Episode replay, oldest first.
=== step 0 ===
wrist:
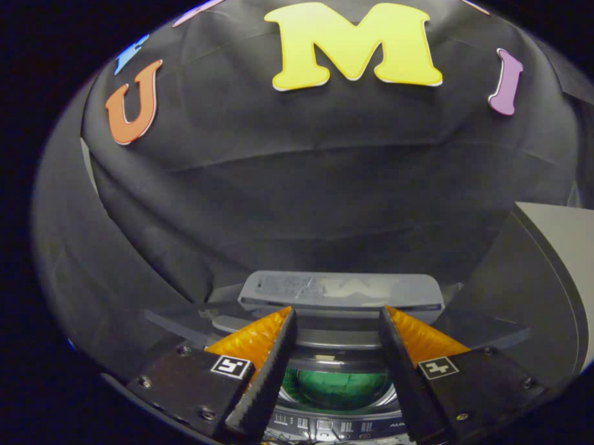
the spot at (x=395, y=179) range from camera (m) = 0.512
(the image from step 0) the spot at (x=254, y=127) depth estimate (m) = 0.457
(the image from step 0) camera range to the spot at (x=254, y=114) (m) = 0.433
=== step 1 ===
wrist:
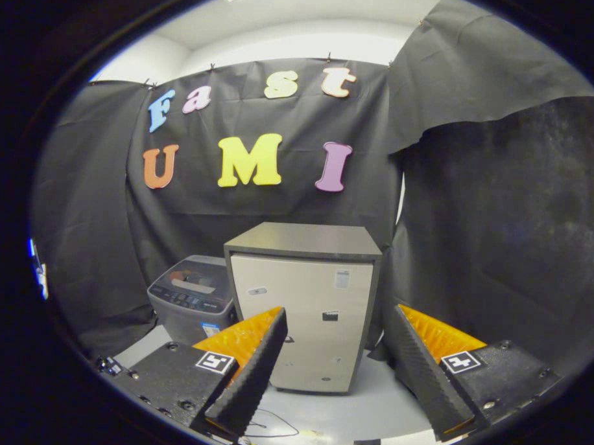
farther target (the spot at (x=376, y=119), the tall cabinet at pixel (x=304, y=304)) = spot at (x=376, y=119)
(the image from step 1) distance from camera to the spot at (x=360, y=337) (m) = 0.467
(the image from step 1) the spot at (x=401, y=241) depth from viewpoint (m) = 0.898
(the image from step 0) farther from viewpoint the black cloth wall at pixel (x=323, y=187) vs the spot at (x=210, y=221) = spot at (x=210, y=221)
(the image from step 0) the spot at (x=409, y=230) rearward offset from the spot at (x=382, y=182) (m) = 0.096
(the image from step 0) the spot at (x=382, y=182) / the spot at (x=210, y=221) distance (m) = 0.547
